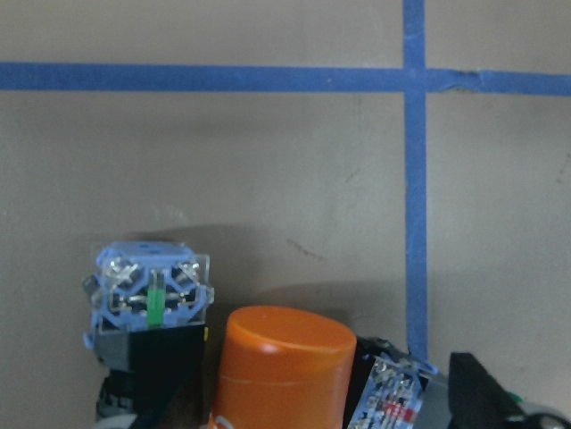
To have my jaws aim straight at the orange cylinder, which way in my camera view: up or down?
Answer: up
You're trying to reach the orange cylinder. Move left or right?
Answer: left
